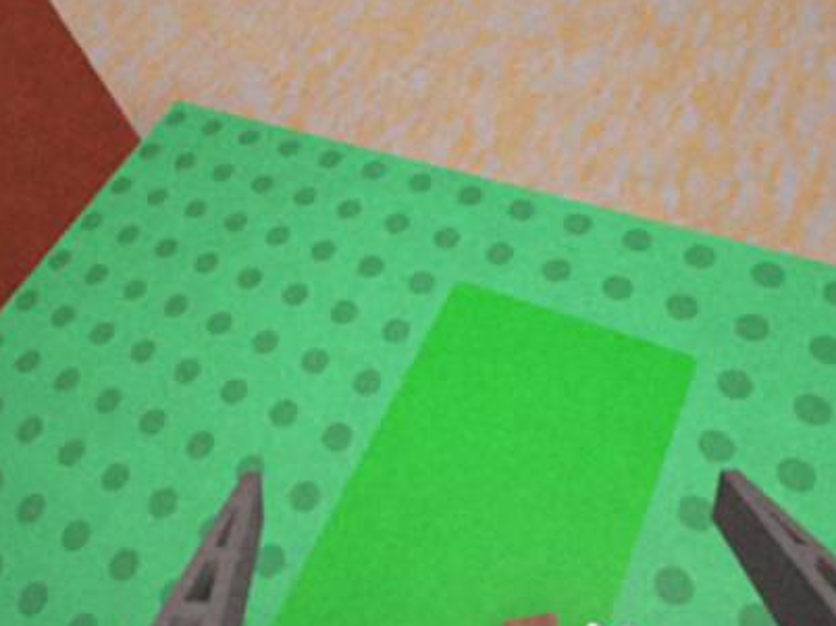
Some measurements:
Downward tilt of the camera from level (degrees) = 58
